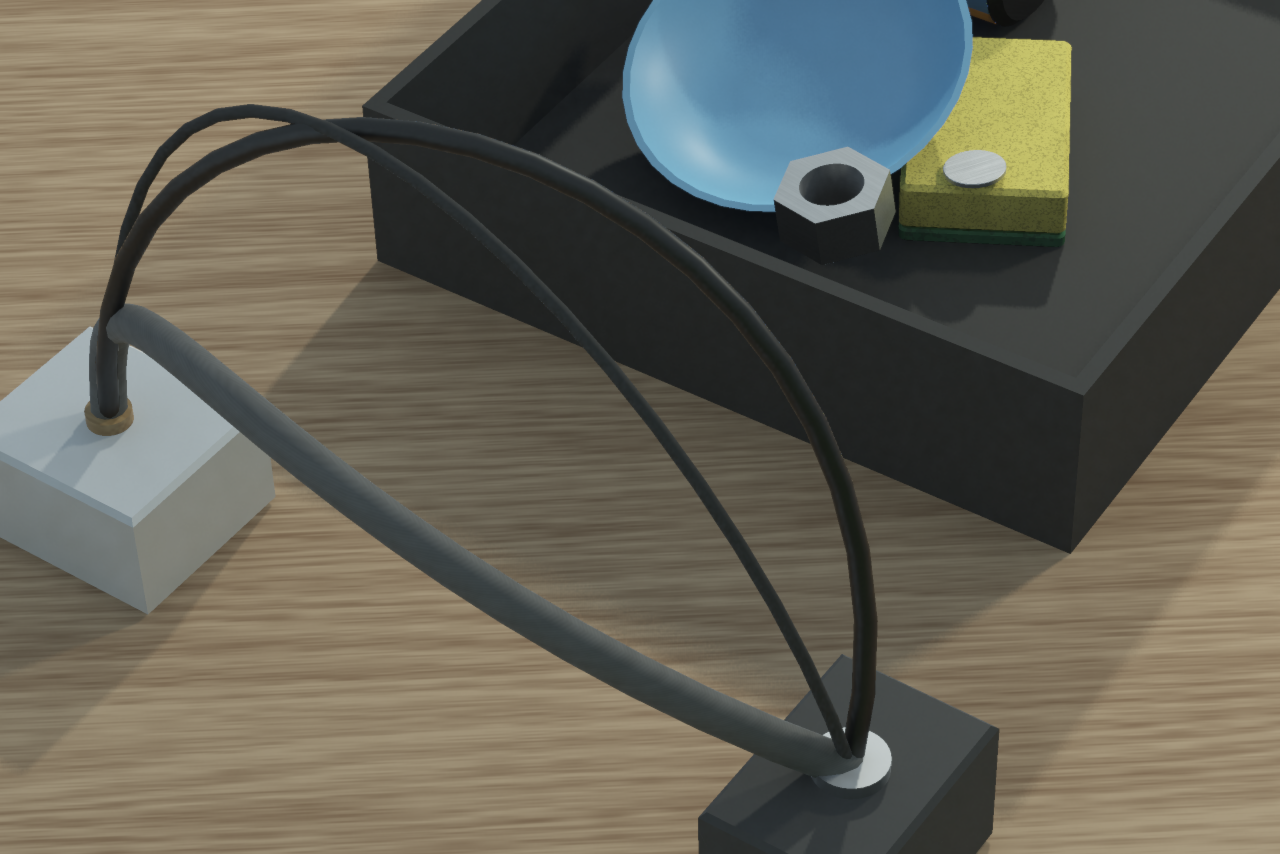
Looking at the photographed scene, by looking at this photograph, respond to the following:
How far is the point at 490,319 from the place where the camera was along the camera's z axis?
132.1 cm

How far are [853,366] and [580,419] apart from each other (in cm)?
11.1

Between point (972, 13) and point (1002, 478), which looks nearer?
point (1002, 478)

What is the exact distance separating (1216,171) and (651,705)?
0.426 m

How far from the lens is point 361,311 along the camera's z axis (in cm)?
132.6

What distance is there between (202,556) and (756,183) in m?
0.275

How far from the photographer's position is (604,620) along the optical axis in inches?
47.46

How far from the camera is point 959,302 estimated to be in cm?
131.7

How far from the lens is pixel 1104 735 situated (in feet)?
3.810

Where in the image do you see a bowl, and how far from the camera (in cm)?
(788, 86), 137.9 cm

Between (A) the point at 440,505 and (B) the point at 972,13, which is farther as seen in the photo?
(B) the point at 972,13

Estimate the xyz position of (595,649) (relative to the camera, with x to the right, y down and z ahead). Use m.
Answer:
(-0.013, 0.066, 1.047)

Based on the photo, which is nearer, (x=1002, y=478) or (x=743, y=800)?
(x=743, y=800)

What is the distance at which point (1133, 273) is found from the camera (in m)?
1.327

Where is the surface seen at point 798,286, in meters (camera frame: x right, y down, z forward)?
(0.055, -0.049, 1.220)

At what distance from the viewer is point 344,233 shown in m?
1.360

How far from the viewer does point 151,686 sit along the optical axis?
118.8cm

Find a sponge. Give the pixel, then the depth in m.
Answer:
(1011,126), 1.350 m

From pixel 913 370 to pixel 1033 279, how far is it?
0.131m
